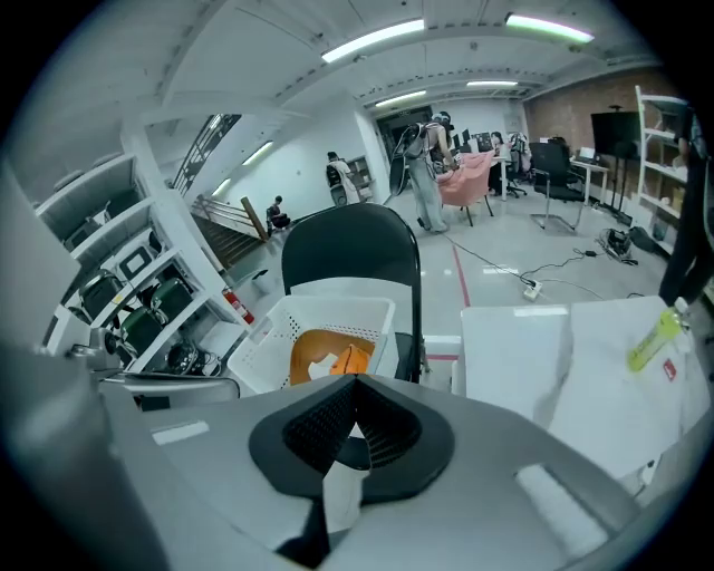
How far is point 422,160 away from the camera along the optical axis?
1429mm

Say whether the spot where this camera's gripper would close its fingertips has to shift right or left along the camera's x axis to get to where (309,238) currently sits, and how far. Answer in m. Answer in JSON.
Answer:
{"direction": "left", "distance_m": 0.131}

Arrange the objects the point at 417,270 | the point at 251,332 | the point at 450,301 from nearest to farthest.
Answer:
the point at 417,270
the point at 251,332
the point at 450,301

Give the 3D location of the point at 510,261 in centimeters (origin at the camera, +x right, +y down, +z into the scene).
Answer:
(125.8, -24.5, 110.1)

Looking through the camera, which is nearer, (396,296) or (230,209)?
(396,296)

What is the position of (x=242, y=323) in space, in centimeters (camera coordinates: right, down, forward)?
(-100.6, 28.7, 129.8)

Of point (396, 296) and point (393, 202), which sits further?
point (393, 202)

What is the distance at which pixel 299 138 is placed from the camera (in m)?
3.174

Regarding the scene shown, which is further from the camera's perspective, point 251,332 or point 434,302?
point 434,302

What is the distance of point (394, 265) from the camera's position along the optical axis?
36.3 cm

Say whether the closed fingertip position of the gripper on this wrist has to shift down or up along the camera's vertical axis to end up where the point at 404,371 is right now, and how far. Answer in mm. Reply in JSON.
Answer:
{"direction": "down", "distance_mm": 159}

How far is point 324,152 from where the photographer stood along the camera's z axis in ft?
10.759

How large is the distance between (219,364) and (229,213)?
184.34 inches

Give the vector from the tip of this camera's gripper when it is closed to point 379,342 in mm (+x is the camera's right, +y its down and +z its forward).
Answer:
(41, 28, 149)

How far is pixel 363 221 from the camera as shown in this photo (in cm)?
37.6

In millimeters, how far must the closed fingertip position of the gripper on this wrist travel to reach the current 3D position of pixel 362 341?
334

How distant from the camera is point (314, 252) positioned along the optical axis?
0.467 metres

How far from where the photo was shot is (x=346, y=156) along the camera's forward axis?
3.230 m

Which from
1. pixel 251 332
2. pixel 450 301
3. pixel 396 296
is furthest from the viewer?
pixel 396 296

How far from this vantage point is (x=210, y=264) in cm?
134.4

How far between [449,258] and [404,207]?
7.228 ft

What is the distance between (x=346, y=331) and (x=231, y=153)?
215.62 inches

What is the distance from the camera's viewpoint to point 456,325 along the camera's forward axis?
35.00 inches

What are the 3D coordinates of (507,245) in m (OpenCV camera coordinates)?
(1.405, -0.427, 1.254)

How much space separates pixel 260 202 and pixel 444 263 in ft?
18.153

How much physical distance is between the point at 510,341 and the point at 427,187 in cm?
180.5

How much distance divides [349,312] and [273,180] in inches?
211.41
